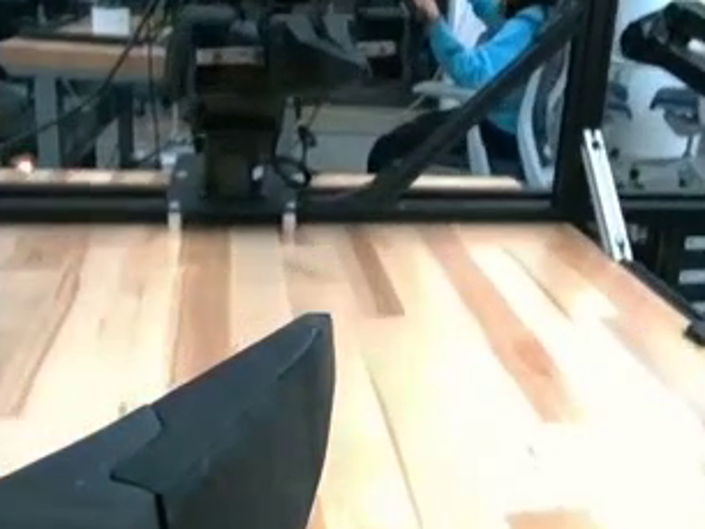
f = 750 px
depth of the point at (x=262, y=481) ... 81 mm.
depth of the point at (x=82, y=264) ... 648 mm.
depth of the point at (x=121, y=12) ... 2092 mm.
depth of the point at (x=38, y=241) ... 694 mm.
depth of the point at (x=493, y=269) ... 682 mm.
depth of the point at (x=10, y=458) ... 412 mm.
